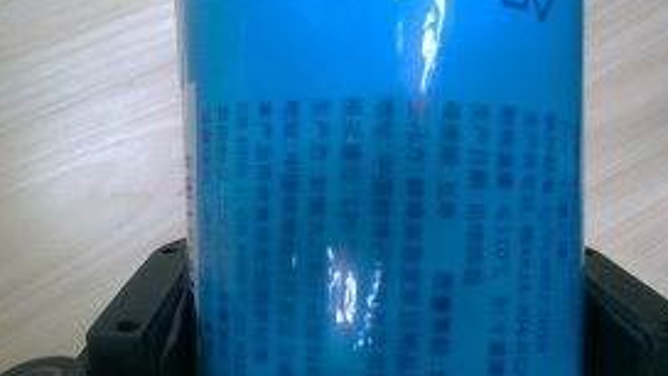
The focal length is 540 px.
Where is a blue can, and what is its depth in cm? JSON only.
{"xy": [386, 239], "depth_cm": 6.4}
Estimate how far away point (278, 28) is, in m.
0.066
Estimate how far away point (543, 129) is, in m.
0.068
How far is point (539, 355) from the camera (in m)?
0.070
